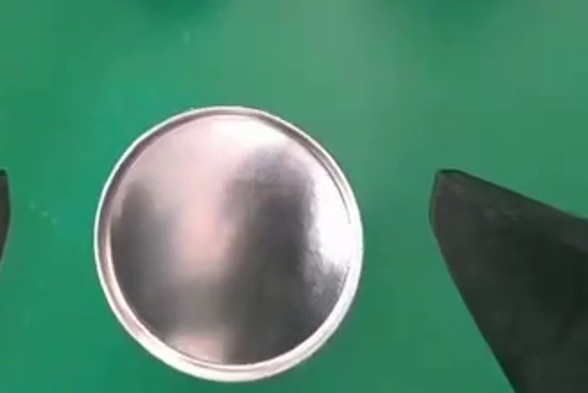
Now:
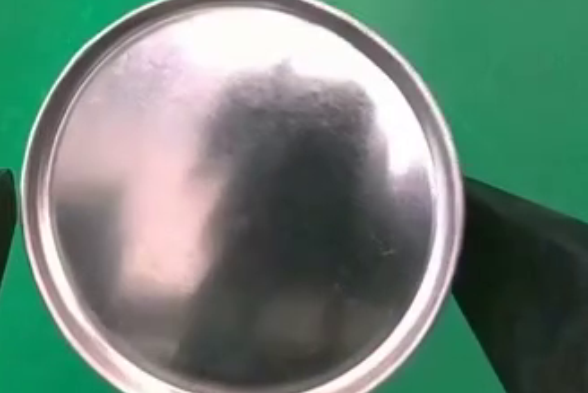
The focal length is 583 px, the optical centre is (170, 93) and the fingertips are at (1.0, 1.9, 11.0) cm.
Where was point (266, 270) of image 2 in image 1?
[245, 286]
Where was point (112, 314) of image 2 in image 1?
[144, 305]
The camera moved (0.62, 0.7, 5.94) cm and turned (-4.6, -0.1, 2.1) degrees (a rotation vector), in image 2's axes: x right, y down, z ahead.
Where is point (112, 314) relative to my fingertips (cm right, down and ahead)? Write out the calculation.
Match in image 1: (144, 305)
Lens distortion: small
Corrected for the turn = (144, 305) rotated by (4.6, 0.1, -2.1) degrees = (152, 254)
Disparity in y = 254 - 314 = -60 px
Pixels from centre = 254 - 93 = 161 px
Depth = (focal length * move down - pixels from centre * move ahead) / disparity = (583 * 0.7 - 161 * 5.94) / (-60) = (408.1 - 956.34) / (-60) = -548.24 / (-60) = 9.1 cm
Right of the camera = (x - centre x) * depth / focal length = (112 - 170) * 9.1 / 583 = -0.9 cm
Down from the camera = (y - centre y) * depth / focal length = (314 - 93) * 9.1 / 583 = 3.4 cm
From the fingertips = (right, down, depth) - fingertips = (-0.9, 3.4, 9.1) - (1.0, 1.9, 11.0) = (-1.9, 1.5, -1.9) cm
Between the fingers? yes
